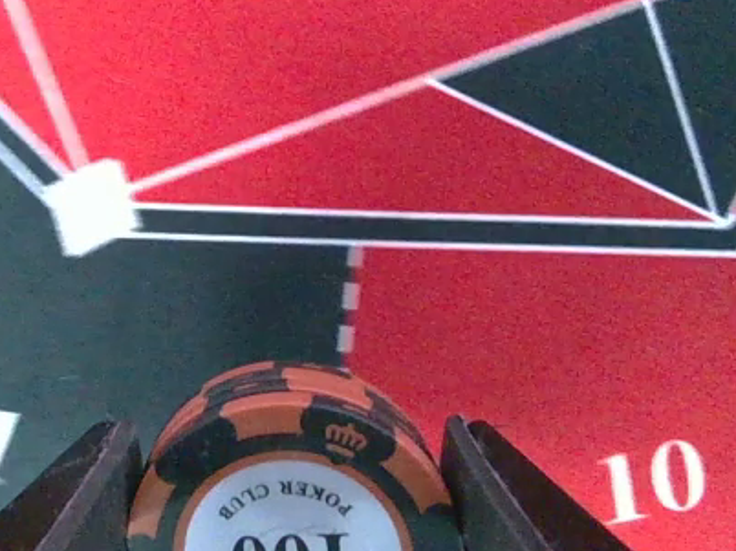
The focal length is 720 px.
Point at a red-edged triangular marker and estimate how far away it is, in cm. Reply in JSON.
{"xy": [425, 152], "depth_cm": 12.2}
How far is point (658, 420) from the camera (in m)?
0.129
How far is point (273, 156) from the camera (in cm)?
12.1
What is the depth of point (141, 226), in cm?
12.1
